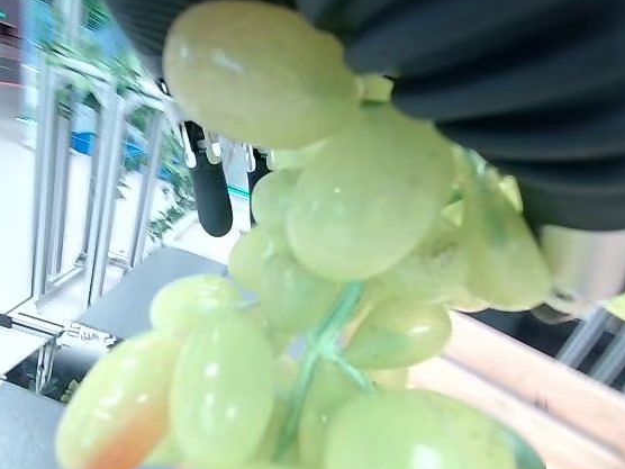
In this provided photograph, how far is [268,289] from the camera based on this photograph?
89 mm

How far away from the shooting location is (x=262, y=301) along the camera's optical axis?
9.1 cm

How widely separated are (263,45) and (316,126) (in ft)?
0.05

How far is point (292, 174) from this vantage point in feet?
0.31

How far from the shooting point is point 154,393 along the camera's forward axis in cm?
7.7

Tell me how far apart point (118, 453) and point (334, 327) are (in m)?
0.06

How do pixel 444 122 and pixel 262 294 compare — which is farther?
pixel 262 294

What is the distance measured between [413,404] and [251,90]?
0.07m

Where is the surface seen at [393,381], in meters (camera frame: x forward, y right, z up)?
(0.100, 0.024, -0.043)

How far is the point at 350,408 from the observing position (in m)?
0.08

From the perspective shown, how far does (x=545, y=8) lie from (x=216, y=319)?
8.2cm

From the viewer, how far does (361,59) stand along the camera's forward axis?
0.195 feet

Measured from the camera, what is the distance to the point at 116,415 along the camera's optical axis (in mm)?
75

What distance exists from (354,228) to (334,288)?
2.2cm

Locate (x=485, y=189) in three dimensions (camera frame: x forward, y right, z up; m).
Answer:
(0.081, 0.038, 0.010)

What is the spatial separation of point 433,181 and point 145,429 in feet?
0.27

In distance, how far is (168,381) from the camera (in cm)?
7.8

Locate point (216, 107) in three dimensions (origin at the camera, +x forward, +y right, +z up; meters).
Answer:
(0.071, -0.019, 0.025)

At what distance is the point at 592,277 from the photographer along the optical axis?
0.245 feet

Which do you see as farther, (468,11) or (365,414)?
(365,414)
